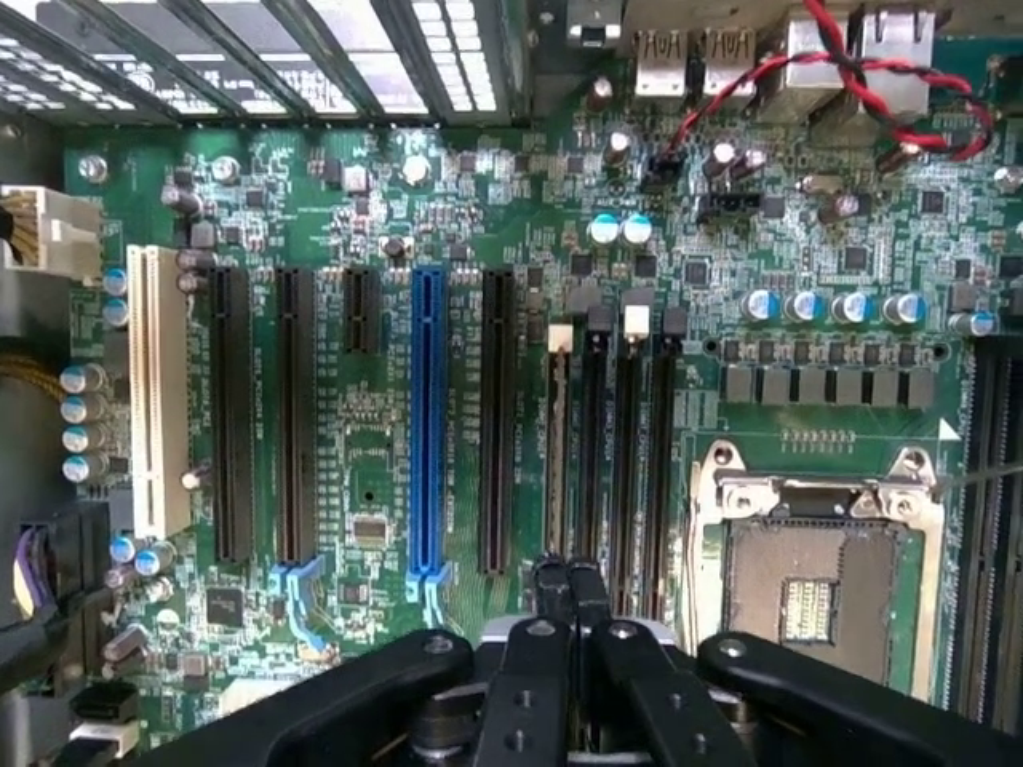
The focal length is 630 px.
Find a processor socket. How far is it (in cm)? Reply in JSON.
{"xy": [808, 584], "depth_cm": 19.0}
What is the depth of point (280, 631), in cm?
20.2
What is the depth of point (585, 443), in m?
0.189
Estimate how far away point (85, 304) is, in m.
0.195
